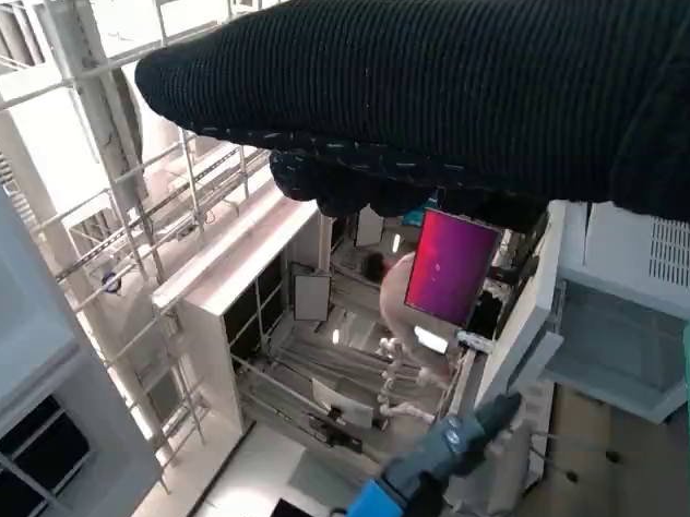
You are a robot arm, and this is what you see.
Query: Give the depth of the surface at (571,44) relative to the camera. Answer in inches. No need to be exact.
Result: about 2in
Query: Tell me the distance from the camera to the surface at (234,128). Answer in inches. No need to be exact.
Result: about 3in
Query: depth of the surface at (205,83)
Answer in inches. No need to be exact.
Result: about 3in
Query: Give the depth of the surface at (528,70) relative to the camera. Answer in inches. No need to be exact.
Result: about 2in
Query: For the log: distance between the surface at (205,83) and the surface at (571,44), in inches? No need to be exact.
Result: about 2in
